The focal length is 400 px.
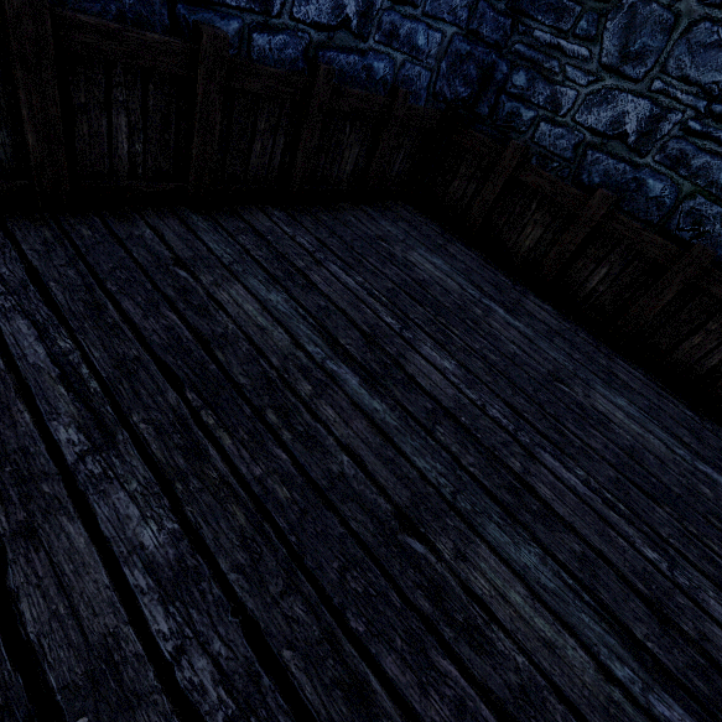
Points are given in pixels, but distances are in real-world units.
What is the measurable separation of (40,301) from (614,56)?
4.96 meters

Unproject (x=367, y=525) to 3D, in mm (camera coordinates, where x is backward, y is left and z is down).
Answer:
(-1664, -24, 691)

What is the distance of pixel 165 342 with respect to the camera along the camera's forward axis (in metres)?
1.96

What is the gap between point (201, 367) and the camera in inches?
76.1

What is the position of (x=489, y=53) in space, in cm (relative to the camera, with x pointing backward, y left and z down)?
(-412, -132, -316)

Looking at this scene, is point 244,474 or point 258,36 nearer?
point 244,474

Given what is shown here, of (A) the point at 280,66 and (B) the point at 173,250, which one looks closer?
(B) the point at 173,250

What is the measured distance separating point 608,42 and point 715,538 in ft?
13.7

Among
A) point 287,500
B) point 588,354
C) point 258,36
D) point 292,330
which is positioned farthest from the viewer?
point 588,354

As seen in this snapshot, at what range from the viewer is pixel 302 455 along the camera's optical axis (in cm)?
179

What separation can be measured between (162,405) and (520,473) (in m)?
1.88

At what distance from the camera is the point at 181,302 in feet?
7.23

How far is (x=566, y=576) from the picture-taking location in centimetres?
186

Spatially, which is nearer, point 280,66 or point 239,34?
point 239,34

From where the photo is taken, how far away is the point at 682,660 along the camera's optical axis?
1770mm

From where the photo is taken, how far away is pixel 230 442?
67.0 inches

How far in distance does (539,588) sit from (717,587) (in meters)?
1.20

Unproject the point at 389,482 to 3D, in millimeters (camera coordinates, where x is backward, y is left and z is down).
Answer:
(-1862, -131, 568)

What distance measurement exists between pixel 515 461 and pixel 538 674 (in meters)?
1.01

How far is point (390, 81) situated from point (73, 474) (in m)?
3.95

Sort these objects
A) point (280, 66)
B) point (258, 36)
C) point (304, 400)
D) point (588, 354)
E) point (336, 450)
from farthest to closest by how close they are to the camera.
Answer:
1. point (588, 354)
2. point (280, 66)
3. point (258, 36)
4. point (304, 400)
5. point (336, 450)

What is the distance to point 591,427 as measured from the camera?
9.25 feet

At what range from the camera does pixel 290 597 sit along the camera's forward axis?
1366 millimetres
